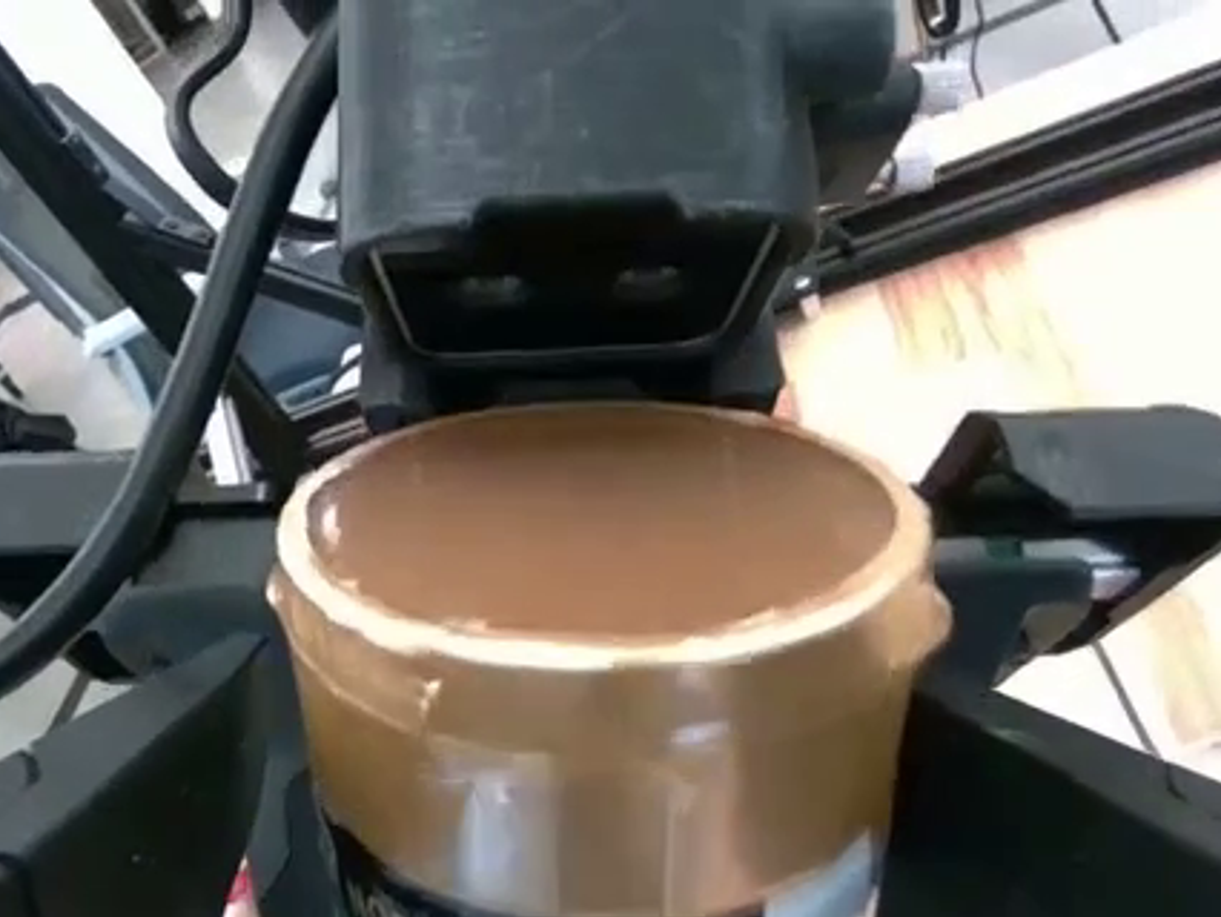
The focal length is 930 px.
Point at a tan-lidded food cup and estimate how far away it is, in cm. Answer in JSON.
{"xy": [611, 611], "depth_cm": 7.2}
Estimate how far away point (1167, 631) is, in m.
0.353
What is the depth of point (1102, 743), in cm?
7.6
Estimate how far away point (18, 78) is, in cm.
57.0
